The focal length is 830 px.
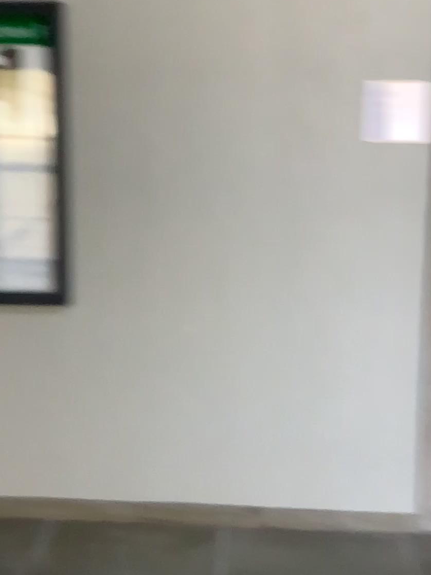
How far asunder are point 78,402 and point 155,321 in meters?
0.45

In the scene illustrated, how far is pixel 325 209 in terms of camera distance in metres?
3.09

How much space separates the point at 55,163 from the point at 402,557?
6.34 feet

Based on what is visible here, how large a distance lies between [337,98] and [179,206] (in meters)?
0.71

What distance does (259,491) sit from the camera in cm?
334

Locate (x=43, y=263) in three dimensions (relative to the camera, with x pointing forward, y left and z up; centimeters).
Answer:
(320, 66, 9)

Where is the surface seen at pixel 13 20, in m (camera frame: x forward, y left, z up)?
(3.00, 0.75, 0.98)

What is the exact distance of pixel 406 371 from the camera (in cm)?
320

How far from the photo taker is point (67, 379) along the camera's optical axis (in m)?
3.29

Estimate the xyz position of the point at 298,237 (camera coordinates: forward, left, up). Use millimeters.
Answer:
(3118, -311, 191)

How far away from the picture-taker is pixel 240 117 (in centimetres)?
305

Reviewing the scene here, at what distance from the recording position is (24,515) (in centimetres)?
335

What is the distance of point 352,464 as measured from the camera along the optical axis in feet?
10.8

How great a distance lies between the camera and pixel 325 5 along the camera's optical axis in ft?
9.66

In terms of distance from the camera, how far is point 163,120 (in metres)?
3.07
